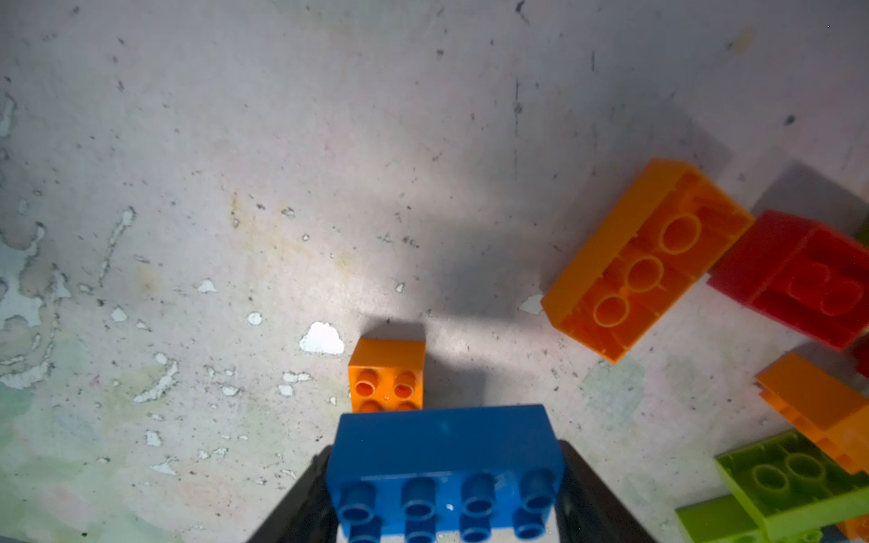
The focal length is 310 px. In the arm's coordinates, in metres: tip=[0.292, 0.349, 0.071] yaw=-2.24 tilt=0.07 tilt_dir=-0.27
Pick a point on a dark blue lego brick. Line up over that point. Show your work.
Dark blue lego brick: at (427, 472)
Where the gripper would land: (440, 454)
Offset right in the image ≈ -0.004 m
Offset up in the image ≈ 0.011 m (as if seen from straight overhead; perspective puts the point's pixel below the landing spot)
Image right, in the arm's axes = (cos(yaw), sin(yaw)) = (cos(-2.24), sin(-2.24)) = (-0.620, -0.784)
Image up, in the arm's axes = (-sin(yaw), cos(yaw)) = (0.784, -0.620)
Move = offset right * image right + offset up * image up = -0.004 * (-0.620, -0.784) + 0.011 * (0.784, -0.620) = (0.011, -0.004) m
Goal = tip + move = (0.292, 0.349) + (0.011, -0.004) = (0.303, 0.345) m
Distance to move = sqrt(0.011^2 + (-0.004)^2) = 0.012 m
Lined up before moving (within 0.02 m)? 0.012 < 0.02, so yes
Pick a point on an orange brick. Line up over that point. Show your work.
Orange brick: at (387, 364)
Where the gripper would land: (440, 454)
Offset right in the image ≈ -0.024 m
Offset up in the image ≈ 0.003 m
Image right, in the arm's axes = (cos(yaw), sin(yaw)) = (cos(-2.24), sin(-2.24)) = (-0.620, -0.784)
Image up, in the arm's axes = (-sin(yaw), cos(yaw)) = (0.784, -0.620)
Move = offset right * image right + offset up * image up = -0.024 * (-0.620, -0.784) + 0.003 * (0.784, -0.620) = (0.017, 0.017) m
Goal = tip + move = (0.292, 0.349) + (0.017, 0.017) = (0.309, 0.366) m
Distance to move = sqrt(0.017^2 + 0.017^2) = 0.024 m
Lined up before moving (within 0.02 m)? 0.024 >= 0.02, so no
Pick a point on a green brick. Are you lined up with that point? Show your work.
Green brick: at (794, 491)
Where the gripper would land: (440, 454)
Offset right in the image ≈ 0.180 m
Offset up in the image ≈ -0.069 m
Image right, in the arm's axes = (cos(yaw), sin(yaw)) = (cos(-2.24), sin(-2.24)) = (-0.620, -0.784)
Image up, in the arm's axes = (-sin(yaw), cos(yaw)) = (0.784, -0.620)
Move = offset right * image right + offset up * image up = 0.180 * (-0.620, -0.784) + (-0.069) * (0.784, -0.620) = (-0.166, -0.098) m
Goal = tip + move = (0.292, 0.349) + (-0.166, -0.098) = (0.126, 0.251) m
Distance to move = sqrt((-0.166)^2 + (-0.098)^2) = 0.193 m
Lined up (within 0.02 m)? 0.193 >= 0.02, so no
